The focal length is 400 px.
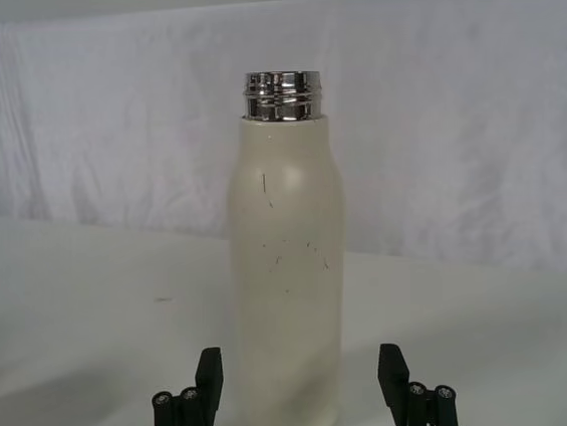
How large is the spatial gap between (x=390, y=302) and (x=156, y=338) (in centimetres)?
24.0

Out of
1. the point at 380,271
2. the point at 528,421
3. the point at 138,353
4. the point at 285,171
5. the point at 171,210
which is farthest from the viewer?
the point at 171,210

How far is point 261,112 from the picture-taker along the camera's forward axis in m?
0.195

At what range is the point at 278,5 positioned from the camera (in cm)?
50.7

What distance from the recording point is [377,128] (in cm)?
51.2

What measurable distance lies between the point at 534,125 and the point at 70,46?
0.662m

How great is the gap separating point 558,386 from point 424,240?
268 millimetres

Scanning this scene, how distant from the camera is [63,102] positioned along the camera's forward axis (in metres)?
0.653

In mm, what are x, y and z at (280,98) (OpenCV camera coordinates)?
(-1, -54, 191)

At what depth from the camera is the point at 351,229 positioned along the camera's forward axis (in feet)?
1.867

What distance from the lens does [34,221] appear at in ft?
2.240

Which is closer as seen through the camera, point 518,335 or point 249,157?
point 249,157

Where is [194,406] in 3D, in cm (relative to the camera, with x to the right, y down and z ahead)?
(-3.3, 7.1, 14.3)

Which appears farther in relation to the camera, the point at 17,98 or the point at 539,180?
the point at 17,98

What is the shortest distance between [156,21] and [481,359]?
0.576 meters

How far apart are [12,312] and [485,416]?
0.456m

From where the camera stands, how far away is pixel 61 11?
2.131ft

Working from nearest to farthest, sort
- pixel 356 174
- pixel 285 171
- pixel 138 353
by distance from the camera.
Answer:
1. pixel 285 171
2. pixel 138 353
3. pixel 356 174

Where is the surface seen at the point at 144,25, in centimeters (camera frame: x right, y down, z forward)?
(-19.9, -26.7, 57.4)

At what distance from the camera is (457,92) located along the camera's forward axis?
1.555 ft

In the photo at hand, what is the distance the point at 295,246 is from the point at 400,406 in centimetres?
8.6

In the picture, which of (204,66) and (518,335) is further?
(204,66)

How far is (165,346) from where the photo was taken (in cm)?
35.5
